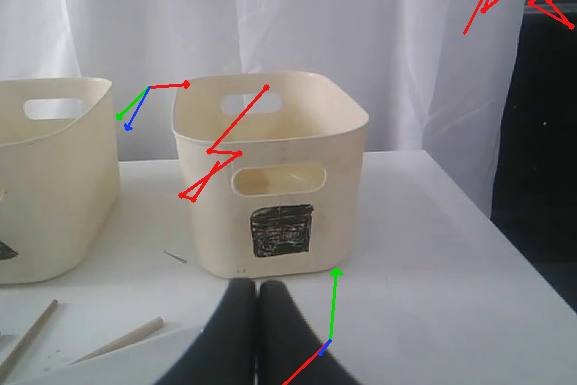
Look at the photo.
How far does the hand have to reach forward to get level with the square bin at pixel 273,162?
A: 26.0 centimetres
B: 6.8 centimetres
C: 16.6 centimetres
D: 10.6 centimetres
A
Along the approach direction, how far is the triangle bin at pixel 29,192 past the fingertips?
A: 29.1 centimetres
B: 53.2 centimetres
A
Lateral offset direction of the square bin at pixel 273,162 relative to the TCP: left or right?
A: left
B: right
B
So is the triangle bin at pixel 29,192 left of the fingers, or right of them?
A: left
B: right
A
